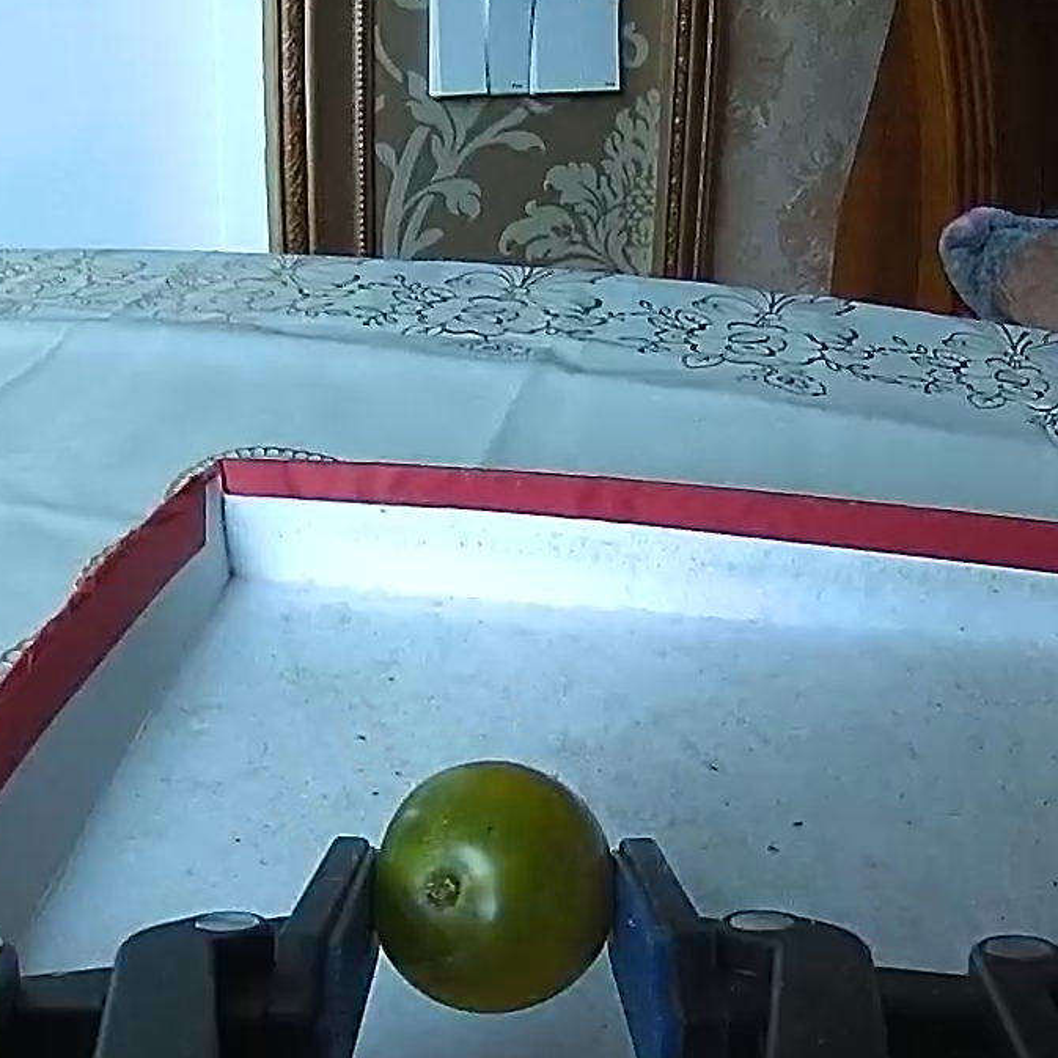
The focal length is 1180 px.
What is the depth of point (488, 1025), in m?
0.194
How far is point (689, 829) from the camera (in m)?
0.237
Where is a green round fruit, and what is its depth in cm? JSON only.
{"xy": [491, 874], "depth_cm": 13.9}
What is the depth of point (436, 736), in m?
0.262
